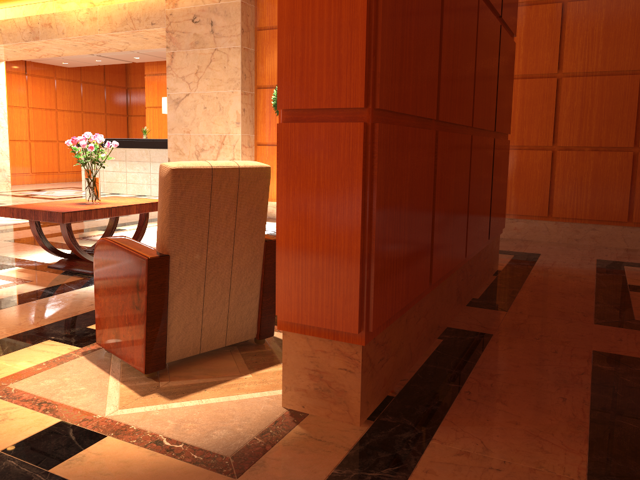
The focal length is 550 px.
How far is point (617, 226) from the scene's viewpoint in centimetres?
606

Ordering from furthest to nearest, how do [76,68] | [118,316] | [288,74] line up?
1. [76,68]
2. [118,316]
3. [288,74]

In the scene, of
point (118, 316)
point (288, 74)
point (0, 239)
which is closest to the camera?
point (288, 74)

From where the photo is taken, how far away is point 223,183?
248 cm

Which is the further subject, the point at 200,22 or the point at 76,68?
the point at 76,68

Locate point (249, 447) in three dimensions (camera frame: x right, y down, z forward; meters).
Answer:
(-0.24, 0.79, 1.92)

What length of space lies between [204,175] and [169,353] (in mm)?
821

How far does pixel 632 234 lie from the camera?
6001 mm

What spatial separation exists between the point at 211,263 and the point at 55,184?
1314cm

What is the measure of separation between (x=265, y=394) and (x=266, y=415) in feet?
0.60

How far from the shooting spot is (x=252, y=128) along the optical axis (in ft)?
26.1

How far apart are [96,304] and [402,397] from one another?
1.53 m

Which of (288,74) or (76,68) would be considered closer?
(288,74)

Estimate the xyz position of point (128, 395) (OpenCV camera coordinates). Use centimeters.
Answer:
(-79, 74, 230)

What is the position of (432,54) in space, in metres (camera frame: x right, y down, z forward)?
(0.49, -0.72, 2.44)

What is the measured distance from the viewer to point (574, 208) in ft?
20.3

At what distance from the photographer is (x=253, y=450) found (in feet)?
6.22

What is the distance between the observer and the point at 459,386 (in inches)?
96.0

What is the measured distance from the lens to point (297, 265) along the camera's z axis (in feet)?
6.80

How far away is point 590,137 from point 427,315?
4.25 metres

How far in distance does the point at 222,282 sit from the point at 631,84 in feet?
17.1

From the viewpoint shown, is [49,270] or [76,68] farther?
[76,68]

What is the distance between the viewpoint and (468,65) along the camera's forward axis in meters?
3.09
